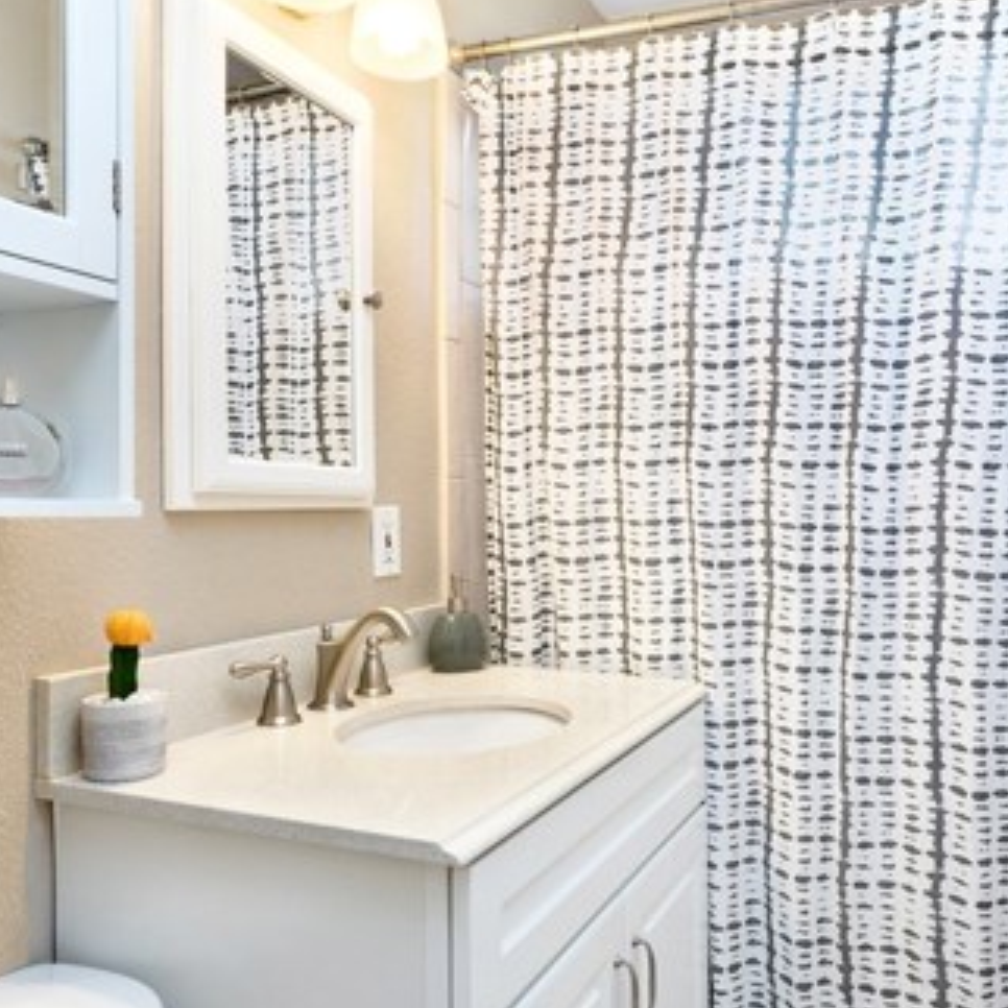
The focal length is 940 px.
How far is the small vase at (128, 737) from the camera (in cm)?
98.0
